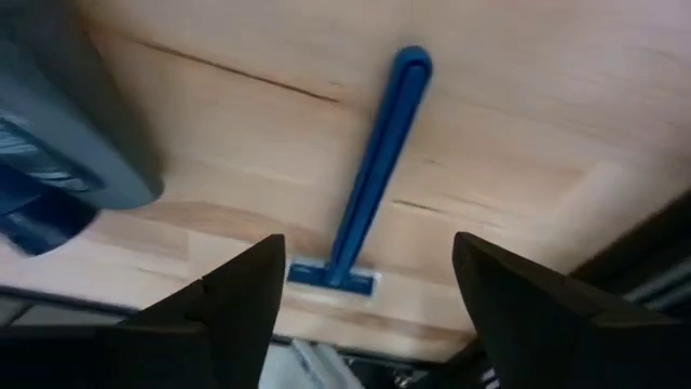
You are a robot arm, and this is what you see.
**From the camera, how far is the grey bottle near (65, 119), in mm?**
80 mm

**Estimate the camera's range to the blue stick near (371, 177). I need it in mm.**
118 mm

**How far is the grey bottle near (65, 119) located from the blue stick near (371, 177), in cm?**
8.3 cm

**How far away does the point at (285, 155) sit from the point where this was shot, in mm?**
121 mm

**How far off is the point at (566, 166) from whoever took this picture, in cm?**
11.7 cm

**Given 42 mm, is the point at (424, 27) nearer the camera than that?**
no

